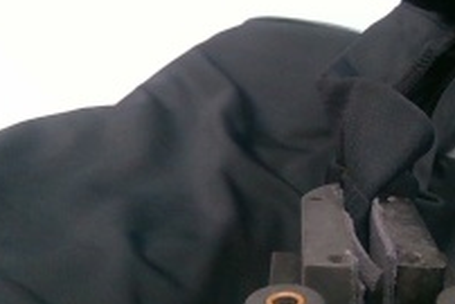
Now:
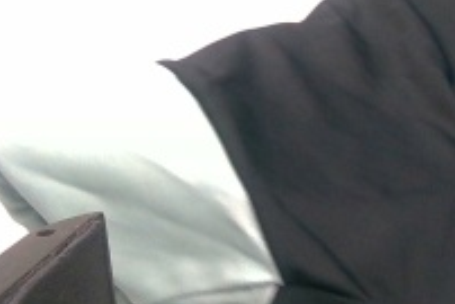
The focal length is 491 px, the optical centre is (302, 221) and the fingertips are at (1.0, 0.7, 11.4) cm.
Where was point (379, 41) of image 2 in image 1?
[183, 109]
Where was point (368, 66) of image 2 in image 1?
[165, 132]
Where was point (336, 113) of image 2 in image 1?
[109, 178]
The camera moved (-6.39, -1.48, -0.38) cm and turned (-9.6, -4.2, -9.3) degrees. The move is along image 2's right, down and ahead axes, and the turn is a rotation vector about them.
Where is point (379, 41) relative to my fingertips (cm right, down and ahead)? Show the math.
Same point in image 1: (183, 109)
Lens distortion: small
With the camera's turn undone = (183, 109) rotated by (9.6, 4.2, 9.3) degrees = (242, 5)
Disparity in x = 242 - 379 = -137 px
Pixels from centre = 242 - 302 = -60 px
Depth = (focal length × move right - pixels from centre × move ahead) / disparity = (491 × (-6.39) - (-60) × (-0.38)) / (-137) = (-3137.49 - 22.8) / (-137) = -3160.29 / (-137) = 23.1 cm
Right of the camera = (x - centre x) × depth / focal length = (379 - 302) × 23.1 / 491 = 3.6 cm
Down from the camera = (y - centre y) × depth / focal length = (41 - 221) × 23.1 / 491 = -8.5 cm
From the fingertips = (right, down, depth) - fingertips = (3.6, -8.5, 23.1) - (1.0, 0.7, 11.4) = (2.6, -9.2, 11.7) cm
Between the fingers? no
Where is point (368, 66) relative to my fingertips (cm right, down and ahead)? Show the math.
Same point in image 1: (165, 132)
Lens distortion: small
With the camera's turn undone = (165, 132) rotated by (9.6, 4.2, 9.3) degrees = (221, 27)
Disparity in x = 221 - 368 = -147 px
Pixels from centre = 221 - 302 = -81 px
Depth = (focal length × move right - pixels from centre × move ahead) / disparity = (491 × (-6.39) - (-81) × (-0.38)) / (-147) = (-3137.49 - 30.78) / (-147) = -3168.27 / (-147) = 21.6 cm
Right of the camera = (x - centre x) × depth / focal length = (368 - 302) × 21.6 / 491 = 2.9 cm
Down from the camera = (y - centre y) × depth / focal length = (66 - 221) × 21.6 / 491 = -6.8 cm
From the fingertips = (right, down, depth) - fingertips = (2.9, -6.8, 21.6) - (1.0, 0.7, 11.4) = (1.9, -7.5, 10.2) cm
Between the fingers? no
